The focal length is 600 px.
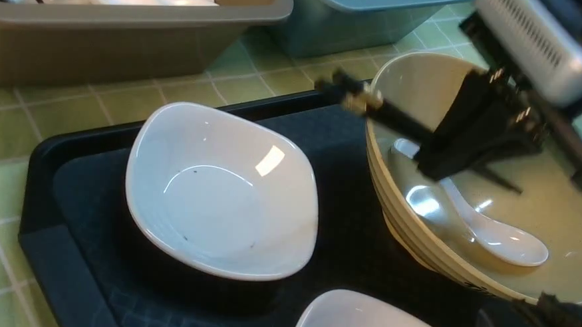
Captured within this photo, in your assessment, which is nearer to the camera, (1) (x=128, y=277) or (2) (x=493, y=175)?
(1) (x=128, y=277)

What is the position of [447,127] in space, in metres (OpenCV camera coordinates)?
(0.103, -0.023, 0.395)

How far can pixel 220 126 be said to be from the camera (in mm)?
426

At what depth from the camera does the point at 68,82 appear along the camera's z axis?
42.0 centimetres

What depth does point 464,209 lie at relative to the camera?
50.1 cm

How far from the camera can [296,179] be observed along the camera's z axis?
1.404 feet

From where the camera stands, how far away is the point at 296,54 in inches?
21.86

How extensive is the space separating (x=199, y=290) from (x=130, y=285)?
0.04 metres

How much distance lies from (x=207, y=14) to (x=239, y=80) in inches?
4.72

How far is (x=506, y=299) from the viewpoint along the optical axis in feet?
1.26

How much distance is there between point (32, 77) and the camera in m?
0.40

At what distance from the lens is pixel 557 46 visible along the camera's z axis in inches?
11.21

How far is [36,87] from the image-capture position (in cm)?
41.1

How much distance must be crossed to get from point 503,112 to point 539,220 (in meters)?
0.18

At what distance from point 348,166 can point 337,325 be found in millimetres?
161

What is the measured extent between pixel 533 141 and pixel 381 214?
15.7 centimetres

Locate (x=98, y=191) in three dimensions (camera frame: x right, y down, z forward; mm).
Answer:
(-121, 18, 382)

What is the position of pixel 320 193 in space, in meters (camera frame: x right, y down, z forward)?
(0.023, 0.024, 0.465)

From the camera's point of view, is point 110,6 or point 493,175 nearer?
point 110,6

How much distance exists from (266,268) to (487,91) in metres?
0.17

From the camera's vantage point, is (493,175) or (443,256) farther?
(493,175)
